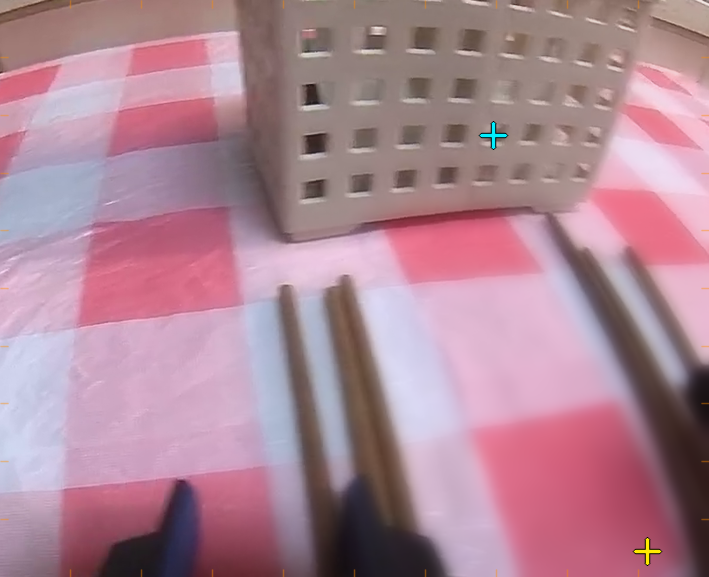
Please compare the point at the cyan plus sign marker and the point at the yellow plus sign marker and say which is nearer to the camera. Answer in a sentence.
Looking at the point at the cyan plus sign marker and the point at the yellow plus sign marker, the camera sits closer to the point at the yellow plus sign marker.
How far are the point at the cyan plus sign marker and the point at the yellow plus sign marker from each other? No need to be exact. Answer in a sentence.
In the real scene, the point at the cyan plus sign marker and the point at the yellow plus sign marker are separated by 15 centimetres, point to point.
